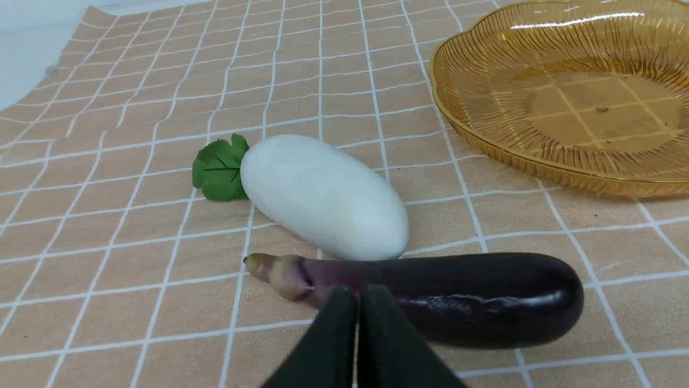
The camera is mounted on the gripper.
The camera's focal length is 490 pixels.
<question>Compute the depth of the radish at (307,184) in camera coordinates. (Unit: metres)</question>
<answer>~0.274 metres</answer>
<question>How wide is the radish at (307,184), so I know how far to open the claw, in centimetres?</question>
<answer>~5.7 centimetres</answer>
